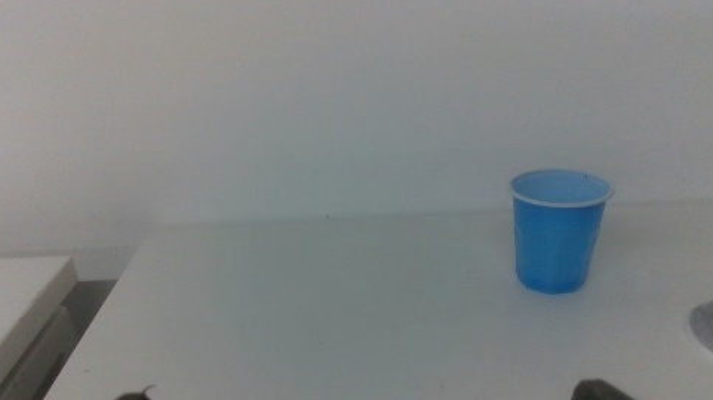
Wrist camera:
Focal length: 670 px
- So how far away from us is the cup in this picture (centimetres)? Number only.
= 47.9
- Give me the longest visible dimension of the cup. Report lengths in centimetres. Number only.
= 9.5
